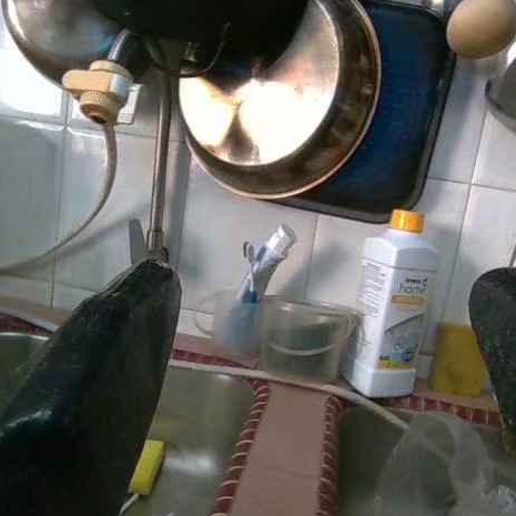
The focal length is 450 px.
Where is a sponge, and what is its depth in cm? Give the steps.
Position in the image: (148, 466)
Edge pixels: (138, 492), (158, 441)
Apparent size = sqrt((158 - 138)**2 + (492 - 441)**2) = 55 px
Actual size ~ 6.5 cm
Depth = focal length * actual size / apparent size = 450 * 6.5 / 55 = 53.2 cm
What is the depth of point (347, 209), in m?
0.58
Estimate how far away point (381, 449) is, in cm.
51.2
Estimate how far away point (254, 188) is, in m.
0.57
